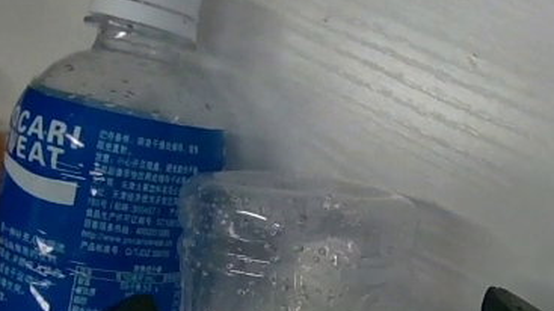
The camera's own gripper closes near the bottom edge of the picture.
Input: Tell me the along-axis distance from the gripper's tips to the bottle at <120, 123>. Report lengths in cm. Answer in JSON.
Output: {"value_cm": 3.9}
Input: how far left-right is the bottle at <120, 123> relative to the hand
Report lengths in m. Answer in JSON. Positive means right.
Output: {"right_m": -0.052}
